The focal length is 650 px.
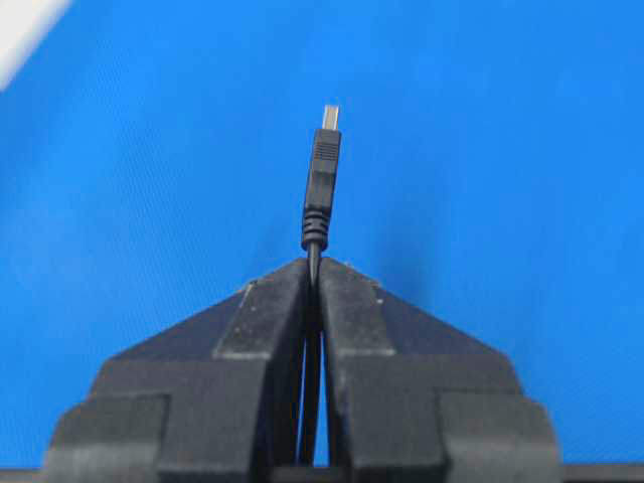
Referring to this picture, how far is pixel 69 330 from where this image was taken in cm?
21.5

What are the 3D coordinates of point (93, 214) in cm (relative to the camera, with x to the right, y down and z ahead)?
(-8.1, -1.3, 23.7)

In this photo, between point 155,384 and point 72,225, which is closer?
point 155,384

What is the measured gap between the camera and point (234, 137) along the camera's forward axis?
0.25 metres

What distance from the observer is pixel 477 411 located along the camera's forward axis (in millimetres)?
72

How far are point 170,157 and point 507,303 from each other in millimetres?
134

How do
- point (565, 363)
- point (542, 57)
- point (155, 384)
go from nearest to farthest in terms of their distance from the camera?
point (155, 384) < point (565, 363) < point (542, 57)

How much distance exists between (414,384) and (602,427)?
0.422 ft

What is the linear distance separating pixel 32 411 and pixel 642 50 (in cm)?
25.0

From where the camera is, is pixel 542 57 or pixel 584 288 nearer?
pixel 584 288

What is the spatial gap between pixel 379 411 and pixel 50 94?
0.795 feet

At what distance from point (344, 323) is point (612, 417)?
0.12 m

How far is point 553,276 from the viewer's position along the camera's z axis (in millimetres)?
204

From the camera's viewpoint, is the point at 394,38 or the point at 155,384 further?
the point at 394,38

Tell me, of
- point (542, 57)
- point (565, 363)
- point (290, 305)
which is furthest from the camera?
point (542, 57)

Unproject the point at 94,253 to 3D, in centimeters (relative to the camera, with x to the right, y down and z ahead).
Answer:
(-7.8, 0.1, 22.9)

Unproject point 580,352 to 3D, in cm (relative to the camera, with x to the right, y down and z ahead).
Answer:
(7.7, 3.0, 19.2)

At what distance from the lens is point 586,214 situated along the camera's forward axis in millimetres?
214

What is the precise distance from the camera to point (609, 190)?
218mm

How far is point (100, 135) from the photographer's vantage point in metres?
0.26

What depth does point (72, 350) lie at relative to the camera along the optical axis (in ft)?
0.69

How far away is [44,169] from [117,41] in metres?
0.07

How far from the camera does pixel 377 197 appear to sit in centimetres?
23.1
